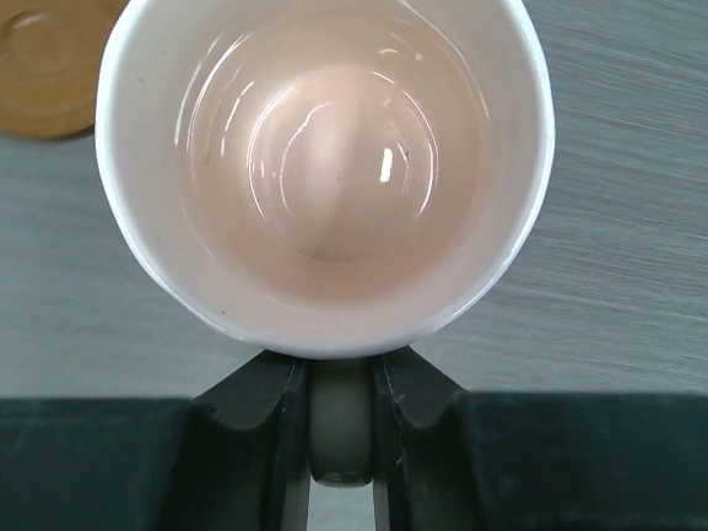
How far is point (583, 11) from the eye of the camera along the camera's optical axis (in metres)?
0.335

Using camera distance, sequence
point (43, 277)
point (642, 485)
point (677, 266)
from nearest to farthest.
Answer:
point (642, 485)
point (43, 277)
point (677, 266)

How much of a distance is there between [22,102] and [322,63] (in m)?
0.221

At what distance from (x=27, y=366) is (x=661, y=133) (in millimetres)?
426

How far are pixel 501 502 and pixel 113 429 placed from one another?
0.026 metres

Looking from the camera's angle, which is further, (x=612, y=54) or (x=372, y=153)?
(x=612, y=54)

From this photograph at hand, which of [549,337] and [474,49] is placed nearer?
[474,49]

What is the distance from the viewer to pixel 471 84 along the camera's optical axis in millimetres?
104

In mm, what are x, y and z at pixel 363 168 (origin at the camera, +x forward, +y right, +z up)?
(122, 2, 25)

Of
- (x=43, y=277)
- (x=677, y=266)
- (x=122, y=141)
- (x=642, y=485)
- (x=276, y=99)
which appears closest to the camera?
(x=642, y=485)

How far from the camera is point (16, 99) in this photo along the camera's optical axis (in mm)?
252

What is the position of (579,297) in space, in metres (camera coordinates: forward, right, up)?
(0.315, 0.147, -0.021)

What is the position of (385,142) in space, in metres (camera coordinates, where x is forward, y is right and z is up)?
(0.121, 0.008, 0.031)

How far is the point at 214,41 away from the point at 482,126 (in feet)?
0.198

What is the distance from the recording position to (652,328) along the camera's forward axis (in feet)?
1.060

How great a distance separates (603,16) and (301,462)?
1.240ft

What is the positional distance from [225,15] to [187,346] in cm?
20.6

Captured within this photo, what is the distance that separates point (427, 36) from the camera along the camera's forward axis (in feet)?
0.339

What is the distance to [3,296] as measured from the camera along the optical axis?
0.252 m

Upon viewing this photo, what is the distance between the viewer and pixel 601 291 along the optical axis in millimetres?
318

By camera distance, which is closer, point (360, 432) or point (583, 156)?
point (360, 432)

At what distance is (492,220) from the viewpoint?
100mm

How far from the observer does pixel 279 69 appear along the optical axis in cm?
11.4
